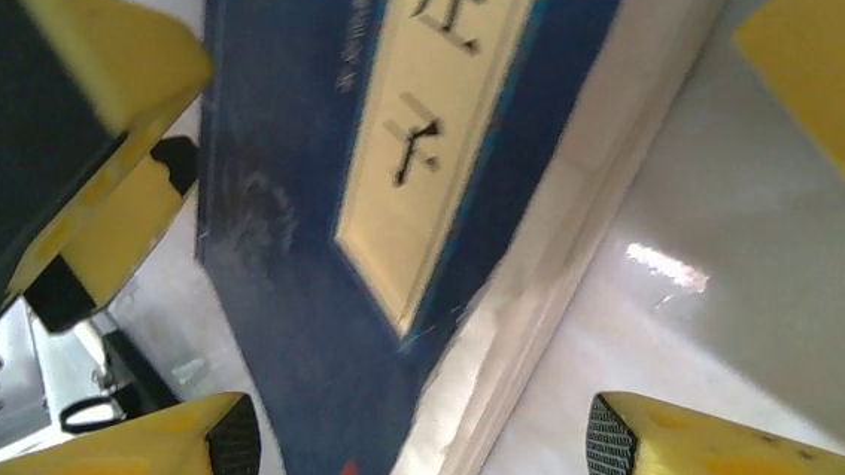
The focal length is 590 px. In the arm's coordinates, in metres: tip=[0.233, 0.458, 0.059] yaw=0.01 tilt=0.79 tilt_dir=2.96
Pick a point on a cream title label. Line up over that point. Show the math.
Cream title label: at (458, 60)
Where the gripper would land: (554, 331)
Gap right in the image ≈ -0.004 m
Gap up in the image ≈ 0.055 m
Image right, in the arm's axes = (cos(yaw), sin(yaw)) = (cos(0.01), sin(0.01)) = (1.000, 0.010)
Image up, in the arm's axes = (-sin(yaw), cos(yaw)) = (-0.010, 1.000)
Move = gap right × image right + gap up × image up = -0.004 × (1.000, 0.010) + 0.055 × (-0.010, 1.000) = (-0.005, 0.055) m
Goal = tip + move = (0.233, 0.458) + (-0.005, 0.055) = (0.228, 0.513) m
Length of the move = √((-0.005)² + 0.055²) = 0.055 m
Lined up before the move (within 0.02 m)? 0.055 ≥ 0.02, so no
